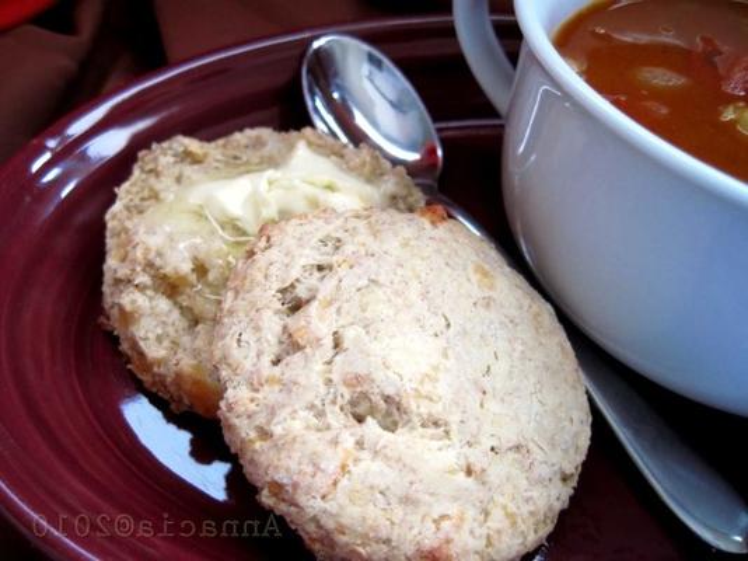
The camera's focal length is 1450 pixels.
Determine whether the spoon bowl near (370,104) is located at a distance greater than 20 centimeters from the camera. -> Yes.
how much deeper in the frame is pixel (98,323) than pixel (680,198) -> 4.6 centimeters.
Compute the depth of the melting butter pat in camera coordinates. -> 31.0 centimeters.
